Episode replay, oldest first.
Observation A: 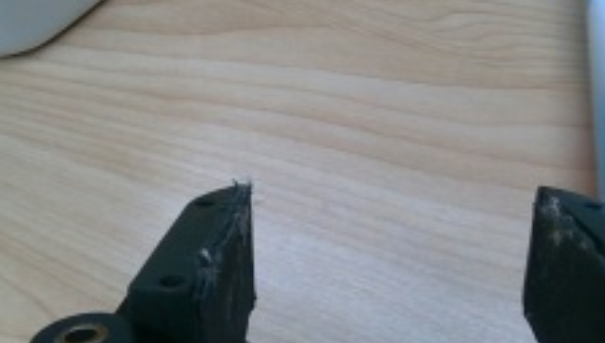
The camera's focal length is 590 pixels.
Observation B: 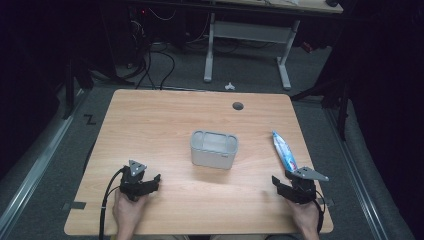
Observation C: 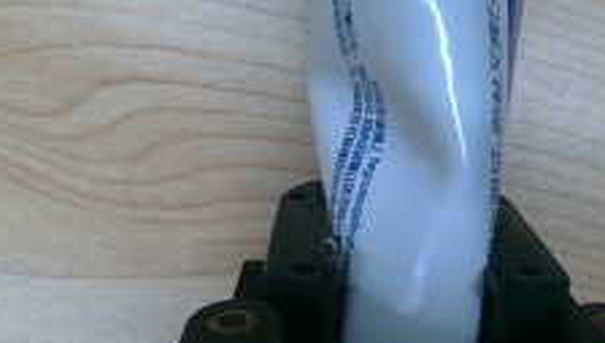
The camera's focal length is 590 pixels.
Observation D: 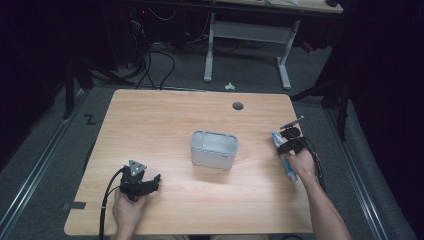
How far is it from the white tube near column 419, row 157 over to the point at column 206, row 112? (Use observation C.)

Approximately 6.2 cm.

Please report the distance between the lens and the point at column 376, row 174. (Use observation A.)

Close to 17.4 cm.

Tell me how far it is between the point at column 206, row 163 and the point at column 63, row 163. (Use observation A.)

Estimated: 4.4 cm.

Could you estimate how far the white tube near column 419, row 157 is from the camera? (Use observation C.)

6.8 cm or so.

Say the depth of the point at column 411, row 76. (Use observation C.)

Looks like 6.8 cm.

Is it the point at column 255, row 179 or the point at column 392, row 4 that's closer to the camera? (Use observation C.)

Pretty sure it's the point at column 392, row 4.

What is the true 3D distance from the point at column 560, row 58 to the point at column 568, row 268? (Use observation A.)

About 13.7 cm apart.

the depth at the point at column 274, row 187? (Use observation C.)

It's 11.8 cm away.

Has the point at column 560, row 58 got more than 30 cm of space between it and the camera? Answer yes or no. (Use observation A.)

No

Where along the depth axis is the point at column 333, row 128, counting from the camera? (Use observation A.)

The depth is 18.6 cm.

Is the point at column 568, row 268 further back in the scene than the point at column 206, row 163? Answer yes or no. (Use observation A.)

No

